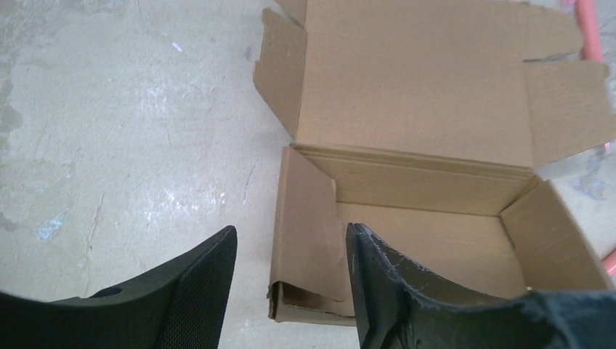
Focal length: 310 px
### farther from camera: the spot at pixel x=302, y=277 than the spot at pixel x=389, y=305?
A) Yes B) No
A

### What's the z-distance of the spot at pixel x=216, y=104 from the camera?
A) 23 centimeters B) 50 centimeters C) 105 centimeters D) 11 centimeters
A

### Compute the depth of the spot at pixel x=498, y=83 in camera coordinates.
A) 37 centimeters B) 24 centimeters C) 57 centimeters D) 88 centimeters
B

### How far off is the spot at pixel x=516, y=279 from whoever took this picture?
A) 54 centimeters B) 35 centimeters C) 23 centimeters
C

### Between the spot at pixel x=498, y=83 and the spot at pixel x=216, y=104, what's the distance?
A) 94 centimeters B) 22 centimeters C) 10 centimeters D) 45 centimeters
B

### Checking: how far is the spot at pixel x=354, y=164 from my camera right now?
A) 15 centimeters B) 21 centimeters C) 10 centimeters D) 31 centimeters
B

